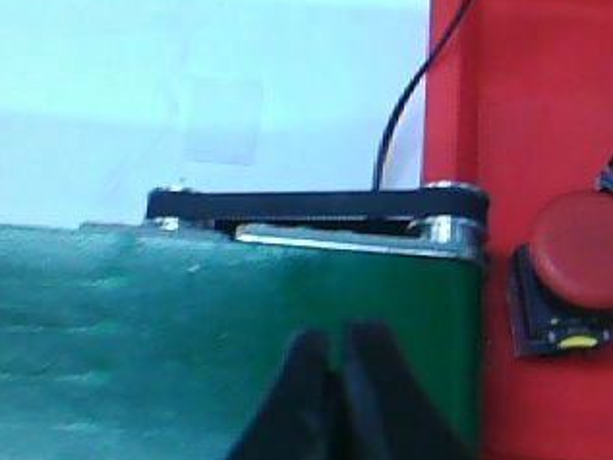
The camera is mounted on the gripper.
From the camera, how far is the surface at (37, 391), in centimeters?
29 cm
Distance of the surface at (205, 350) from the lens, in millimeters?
290 mm
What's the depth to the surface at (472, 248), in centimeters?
30 cm
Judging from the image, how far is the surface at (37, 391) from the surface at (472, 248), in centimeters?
14 cm
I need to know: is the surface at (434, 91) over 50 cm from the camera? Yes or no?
no
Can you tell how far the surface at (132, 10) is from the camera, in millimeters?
417 mm
